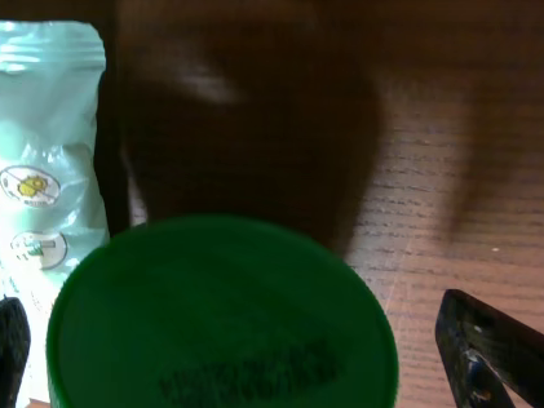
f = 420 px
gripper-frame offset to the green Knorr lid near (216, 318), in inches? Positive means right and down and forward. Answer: [-0.1, -0.6, -0.4]
